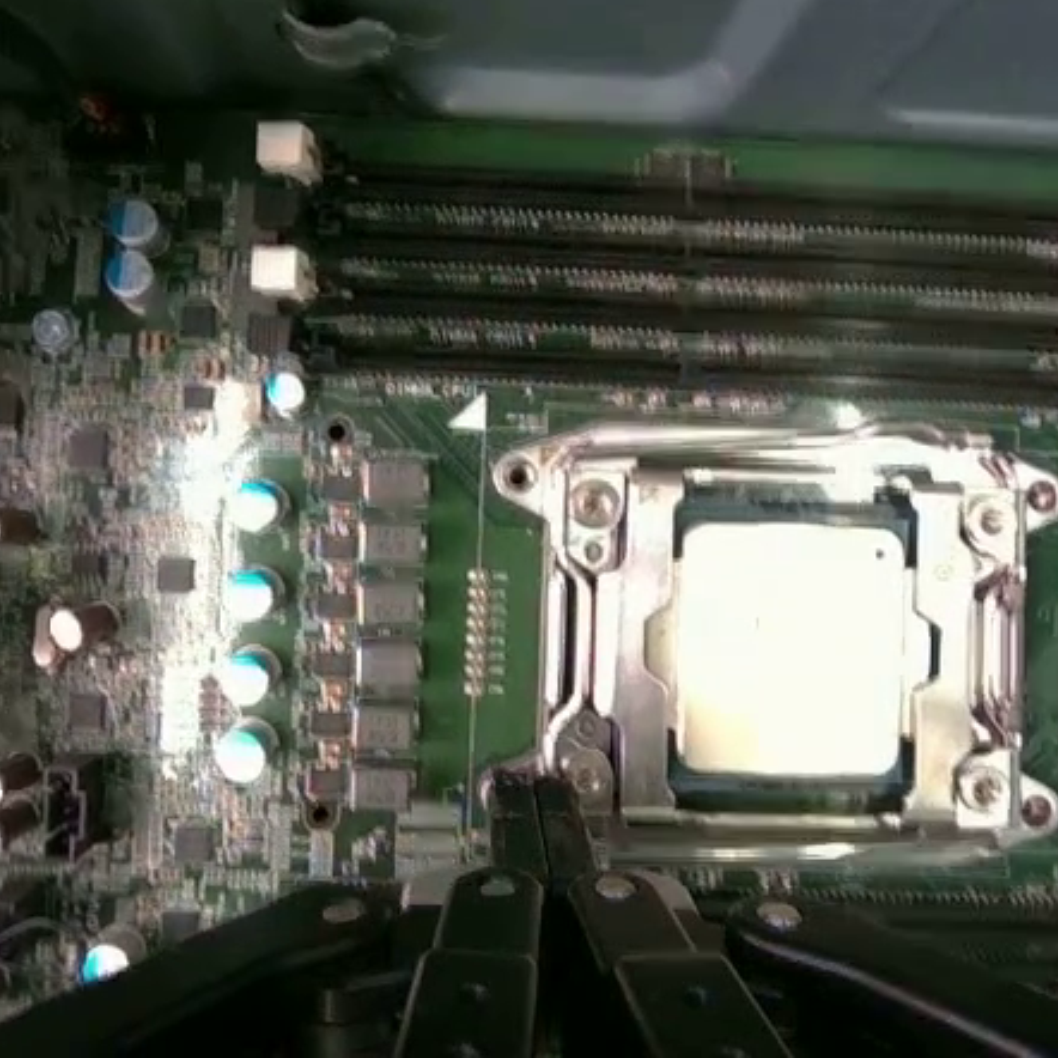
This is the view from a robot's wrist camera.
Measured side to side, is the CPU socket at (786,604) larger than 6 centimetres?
yes
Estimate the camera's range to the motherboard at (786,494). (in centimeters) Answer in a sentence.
By my estimate, the motherboard at (786,494) is 16.8 centimetres from the camera.
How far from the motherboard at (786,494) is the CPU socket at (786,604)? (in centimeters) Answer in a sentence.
The CPU socket at (786,604) and the motherboard at (786,494) are 2.0 centimetres apart.
